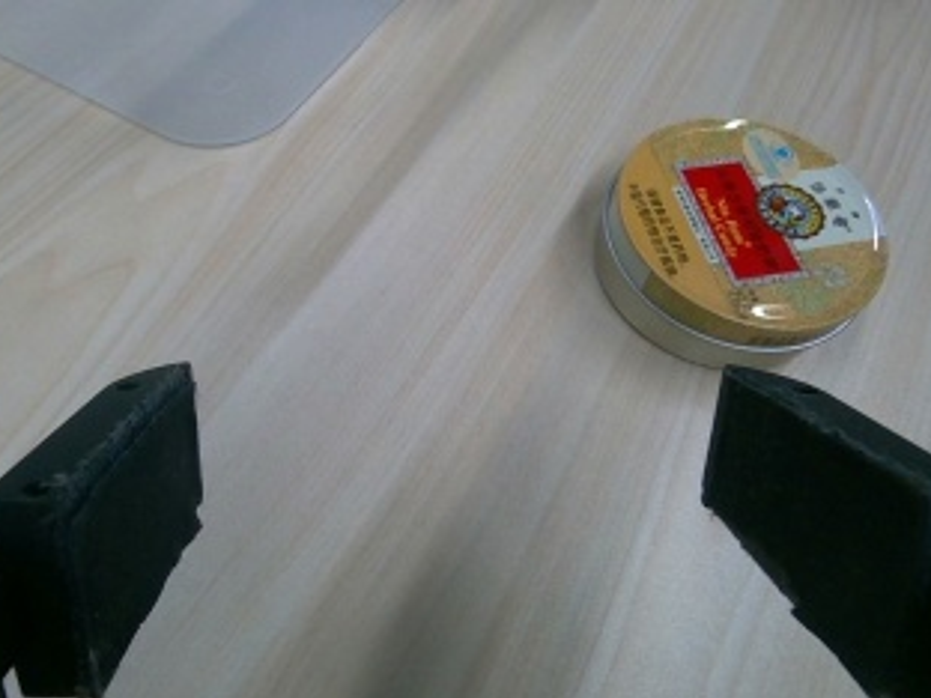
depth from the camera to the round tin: 16.3 centimetres
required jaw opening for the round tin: 6.6 centimetres
